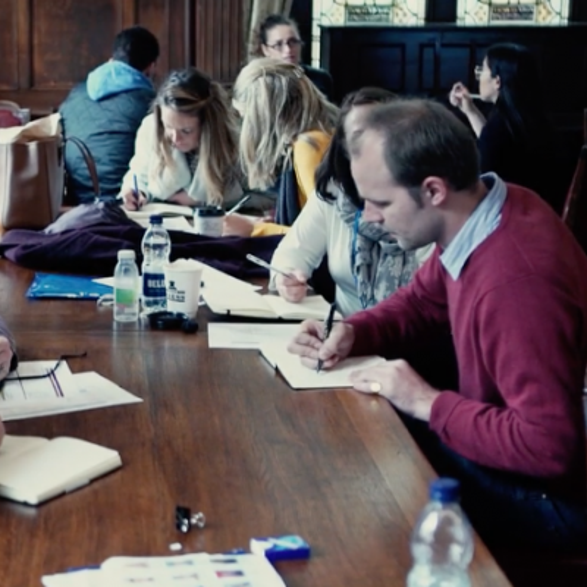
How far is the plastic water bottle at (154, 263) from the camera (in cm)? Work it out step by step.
Opposite edges: (156, 214), (156, 311)
Actual size ~ 22.1 cm
Size in pixels = 311 - 214 = 97 px
Focal length ~ 1280 px
Distance = focal length * actual size / size in pixels = 1280 * 22.1 / 97 = 291.6 cm
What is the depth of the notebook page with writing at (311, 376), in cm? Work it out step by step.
Opposite edges: (262, 342), (382, 361)
Actual size ~ 23.0 cm
Size in pixels = sqrt((382 - 262)**2 + (361 - 342)**2) = 121 px
Distance = focal length * actual size / size in pixels = 1280 * 23.0 / 121 = 243.3 cm
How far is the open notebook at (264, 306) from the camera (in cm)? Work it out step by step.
Opposite edges: (205, 300), (328, 310)
Actual size ~ 27.9 cm
Size in pixels = sqrt((328 - 205)**2 + (310 - 300)**2) = 123 px
Distance = focal length * actual size / size in pixels = 1280 * 27.9 / 123 = 290.3 cm
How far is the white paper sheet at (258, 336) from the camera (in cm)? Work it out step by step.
Opposite edges: (207, 330), (296, 331)
Actual size ~ 18.8 cm
Size in pixels = sqrt((296 - 207)**2 + (331 - 330)**2) = 89 px
Distance = focal length * actual size / size in pixels = 1280 * 18.8 / 89 = 270.4 cm
